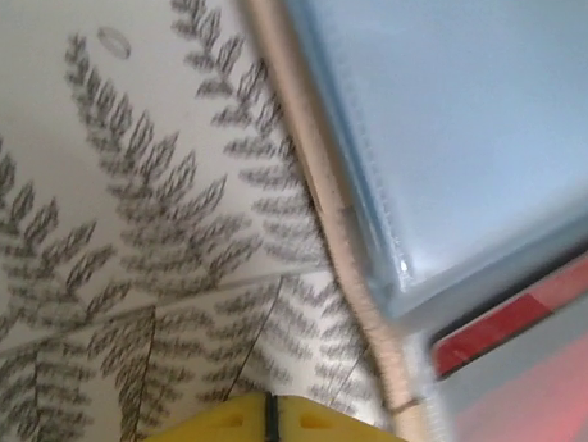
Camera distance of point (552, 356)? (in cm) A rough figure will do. Somewhere near 12cm.
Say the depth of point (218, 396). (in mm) I'd estimate 89mm.
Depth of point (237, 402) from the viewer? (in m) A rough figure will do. Maybe 0.08m.
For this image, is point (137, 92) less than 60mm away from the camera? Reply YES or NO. NO
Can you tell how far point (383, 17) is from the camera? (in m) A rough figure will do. Roughly 0.09m from the viewpoint.
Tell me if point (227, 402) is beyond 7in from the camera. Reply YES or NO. NO
